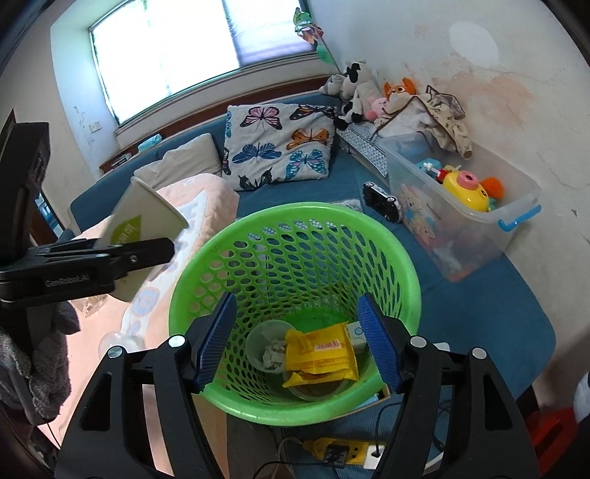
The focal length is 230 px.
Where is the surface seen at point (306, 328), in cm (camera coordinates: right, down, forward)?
(1.7, 17.8, 42.1)

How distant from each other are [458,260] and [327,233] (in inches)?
14.36

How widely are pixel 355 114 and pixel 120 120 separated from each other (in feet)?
7.199

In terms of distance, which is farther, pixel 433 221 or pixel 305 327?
pixel 433 221

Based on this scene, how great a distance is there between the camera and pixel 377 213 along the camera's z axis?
0.733 metres

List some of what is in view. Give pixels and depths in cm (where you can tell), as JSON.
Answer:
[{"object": "green basket", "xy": [405, 272], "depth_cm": 20.0}, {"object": "yellow wrapper", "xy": [319, 356]}]

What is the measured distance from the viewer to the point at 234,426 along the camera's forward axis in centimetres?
21.3

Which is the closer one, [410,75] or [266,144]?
[410,75]

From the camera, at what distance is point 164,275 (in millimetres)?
295

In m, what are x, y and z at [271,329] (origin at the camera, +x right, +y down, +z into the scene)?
(-0.043, 0.155, 0.358)

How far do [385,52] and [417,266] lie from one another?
96.6 centimetres

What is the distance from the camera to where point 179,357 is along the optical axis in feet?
0.217

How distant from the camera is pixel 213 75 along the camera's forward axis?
1.507 metres

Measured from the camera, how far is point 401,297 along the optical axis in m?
0.198

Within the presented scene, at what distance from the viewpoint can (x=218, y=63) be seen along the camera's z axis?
1.440 m

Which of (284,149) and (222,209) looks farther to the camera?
(284,149)

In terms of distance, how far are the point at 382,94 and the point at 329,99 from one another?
1.094 ft

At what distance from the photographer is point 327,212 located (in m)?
0.300
